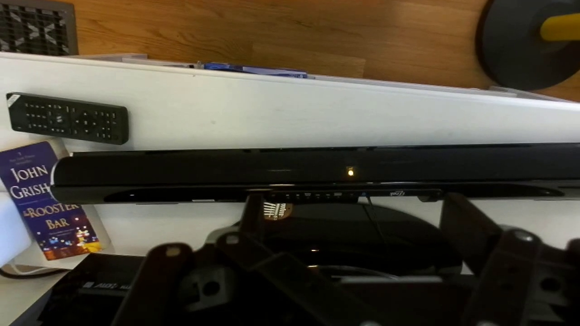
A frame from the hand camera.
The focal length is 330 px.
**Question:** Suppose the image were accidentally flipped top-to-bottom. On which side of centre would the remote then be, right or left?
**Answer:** left

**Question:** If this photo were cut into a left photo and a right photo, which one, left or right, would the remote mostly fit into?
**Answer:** left

